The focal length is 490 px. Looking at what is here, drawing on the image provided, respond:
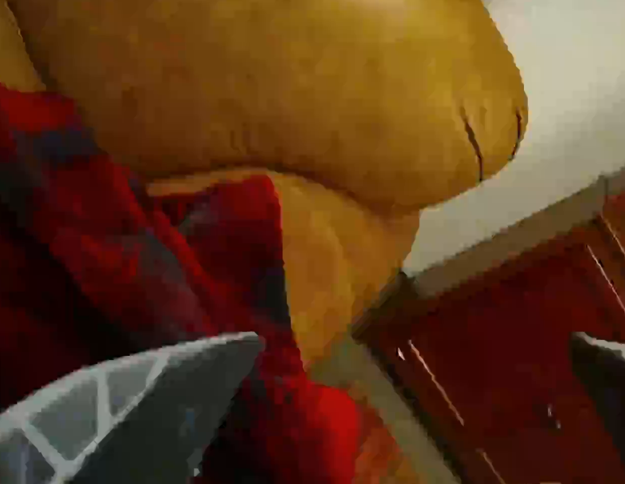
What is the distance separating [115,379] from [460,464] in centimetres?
167.6

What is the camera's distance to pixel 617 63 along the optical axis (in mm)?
1238

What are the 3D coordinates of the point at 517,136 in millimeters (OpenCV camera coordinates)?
(264, -138, 601)

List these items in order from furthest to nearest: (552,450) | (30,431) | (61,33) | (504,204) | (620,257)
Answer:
1. (504,204)
2. (552,450)
3. (620,257)
4. (61,33)
5. (30,431)

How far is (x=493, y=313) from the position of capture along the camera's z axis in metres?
1.269

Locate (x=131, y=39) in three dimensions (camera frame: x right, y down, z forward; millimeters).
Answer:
(-211, -229, 565)

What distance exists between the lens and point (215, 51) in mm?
549

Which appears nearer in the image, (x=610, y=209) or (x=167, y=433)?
(x=167, y=433)

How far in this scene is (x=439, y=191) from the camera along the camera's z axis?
2.016ft

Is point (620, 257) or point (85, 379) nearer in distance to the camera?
point (85, 379)

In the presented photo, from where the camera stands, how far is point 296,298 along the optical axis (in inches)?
20.09

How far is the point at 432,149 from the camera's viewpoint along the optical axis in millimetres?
564

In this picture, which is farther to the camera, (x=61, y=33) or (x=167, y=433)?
(x=61, y=33)

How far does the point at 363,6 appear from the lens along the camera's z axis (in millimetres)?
523

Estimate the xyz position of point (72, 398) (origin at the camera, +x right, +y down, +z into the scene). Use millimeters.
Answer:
(-38, 25, 80)

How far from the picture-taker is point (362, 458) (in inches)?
21.39

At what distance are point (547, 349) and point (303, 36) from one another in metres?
1.064

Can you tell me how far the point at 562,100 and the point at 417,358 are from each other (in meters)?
0.913

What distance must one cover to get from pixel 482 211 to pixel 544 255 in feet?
1.693

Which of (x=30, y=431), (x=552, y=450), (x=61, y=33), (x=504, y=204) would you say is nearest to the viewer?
(x=30, y=431)

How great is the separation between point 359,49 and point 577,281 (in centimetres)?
89.3

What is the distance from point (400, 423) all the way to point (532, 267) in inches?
26.98

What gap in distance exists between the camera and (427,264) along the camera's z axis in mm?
1829
